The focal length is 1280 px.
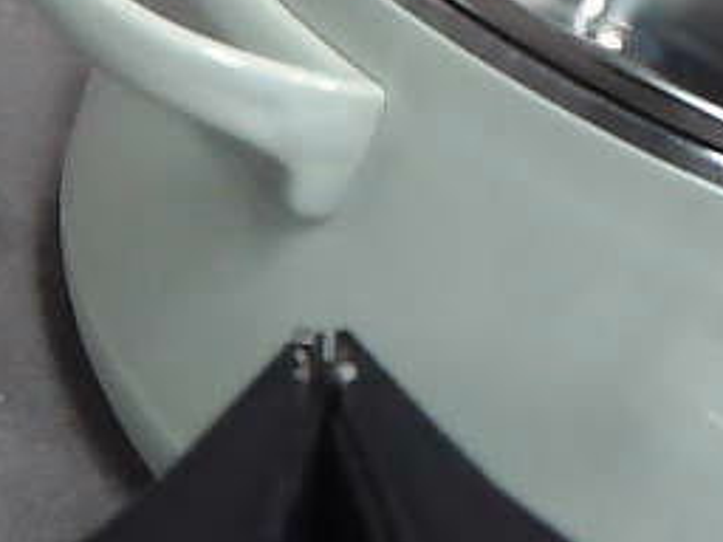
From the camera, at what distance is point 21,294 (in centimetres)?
30.5

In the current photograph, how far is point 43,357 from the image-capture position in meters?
0.29

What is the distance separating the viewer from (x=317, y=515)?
116 millimetres

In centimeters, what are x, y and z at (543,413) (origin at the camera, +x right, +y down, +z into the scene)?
(2.8, 2.2, 20.3)

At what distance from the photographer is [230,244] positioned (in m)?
0.23

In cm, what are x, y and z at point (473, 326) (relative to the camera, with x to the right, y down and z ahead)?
(1.7, 0.8, 20.2)

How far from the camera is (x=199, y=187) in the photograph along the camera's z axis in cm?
23.1

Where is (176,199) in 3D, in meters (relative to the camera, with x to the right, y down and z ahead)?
(-0.034, -0.013, 0.237)

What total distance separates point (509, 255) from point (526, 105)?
24 mm

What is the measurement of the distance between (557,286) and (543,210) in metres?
0.01

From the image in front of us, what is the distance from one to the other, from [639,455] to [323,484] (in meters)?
0.10

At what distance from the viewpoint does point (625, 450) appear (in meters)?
0.20

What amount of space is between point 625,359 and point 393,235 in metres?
0.04

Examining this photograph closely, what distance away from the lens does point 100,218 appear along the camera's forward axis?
26.5cm

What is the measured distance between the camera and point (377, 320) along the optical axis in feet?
0.69

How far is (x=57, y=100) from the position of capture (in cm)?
36.5

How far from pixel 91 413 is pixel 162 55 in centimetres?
11.6

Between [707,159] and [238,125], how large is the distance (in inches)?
2.73
